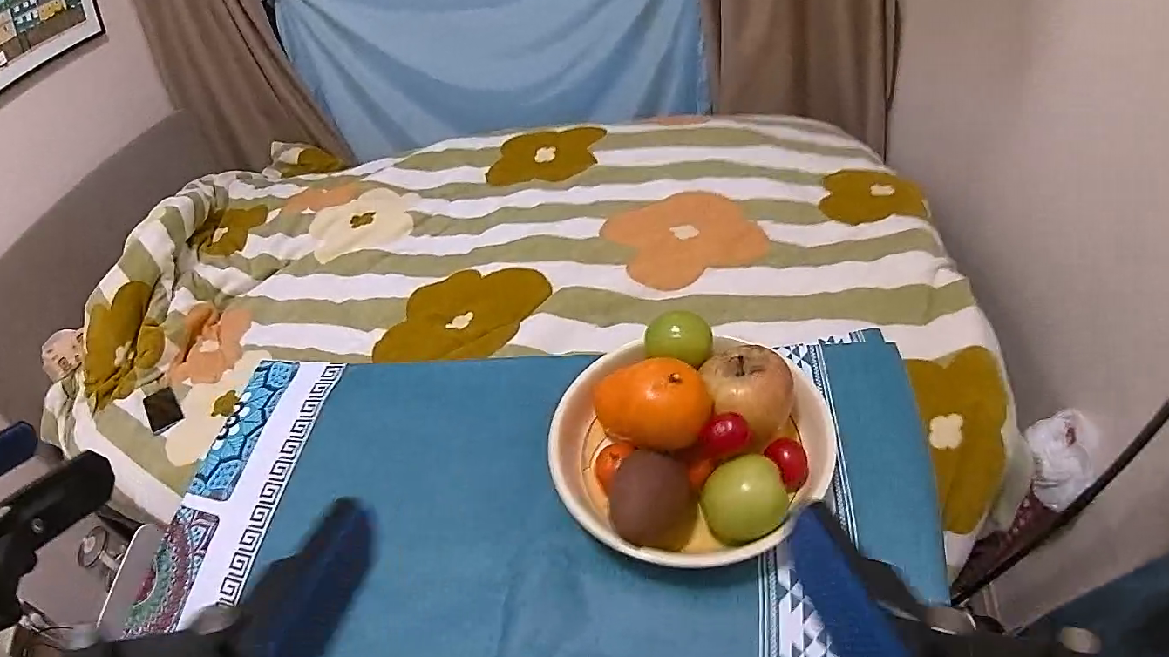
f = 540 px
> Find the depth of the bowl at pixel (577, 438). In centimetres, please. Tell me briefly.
I'd estimate 39.1 centimetres.
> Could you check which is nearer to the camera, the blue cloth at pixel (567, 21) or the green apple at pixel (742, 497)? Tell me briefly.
The green apple, it seems.
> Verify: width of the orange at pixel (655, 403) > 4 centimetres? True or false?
True.
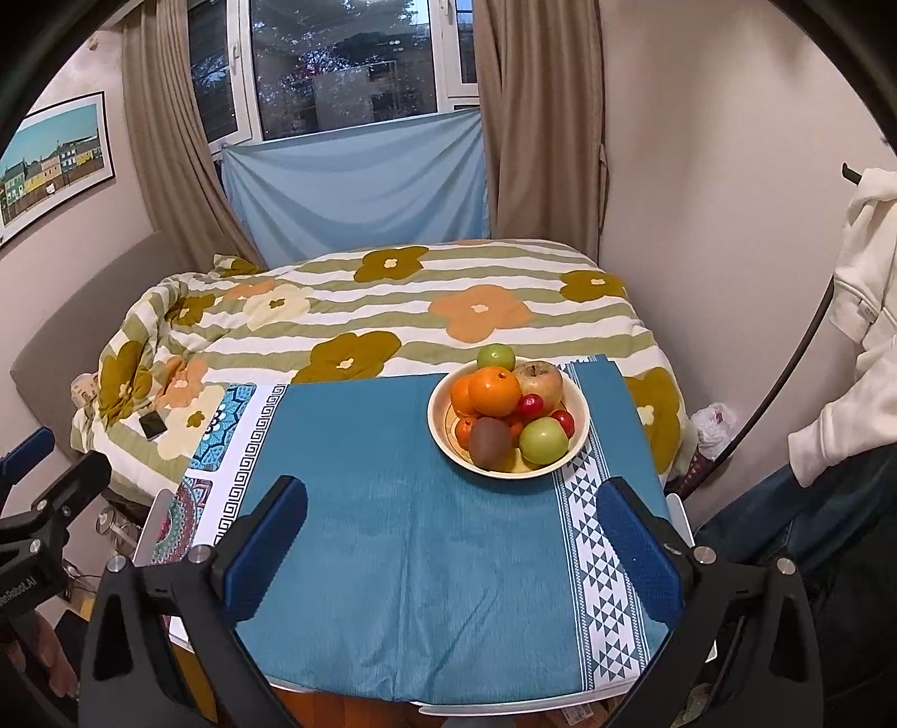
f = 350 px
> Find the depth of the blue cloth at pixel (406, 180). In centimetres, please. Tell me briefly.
I'd estimate 139.2 centimetres.
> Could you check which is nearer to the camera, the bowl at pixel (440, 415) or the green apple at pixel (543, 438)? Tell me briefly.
The green apple, it seems.
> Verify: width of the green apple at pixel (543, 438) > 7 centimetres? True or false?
False.
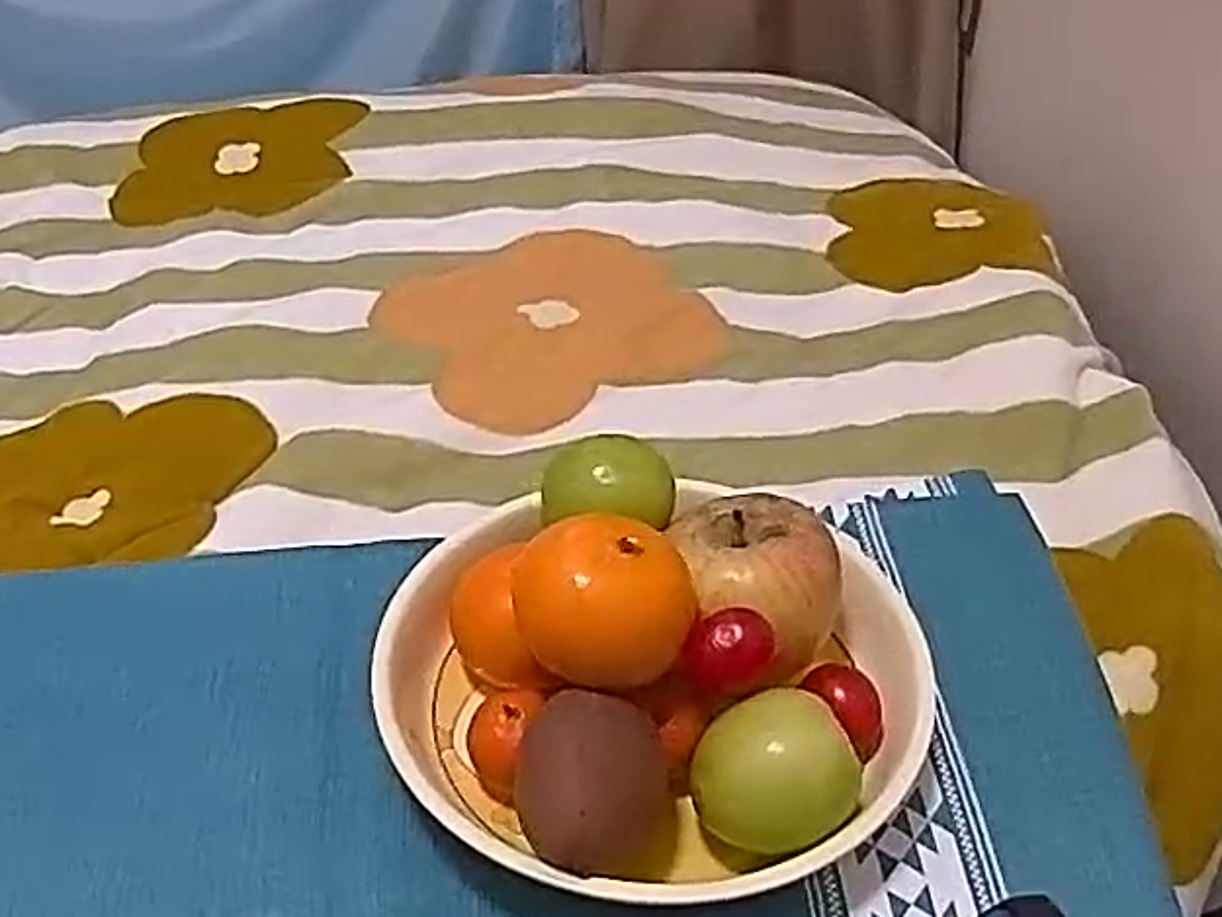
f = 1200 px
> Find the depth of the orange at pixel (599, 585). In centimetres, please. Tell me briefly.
I'd estimate 37.3 centimetres.
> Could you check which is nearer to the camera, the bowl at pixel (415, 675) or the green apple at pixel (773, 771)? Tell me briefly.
The green apple, it seems.
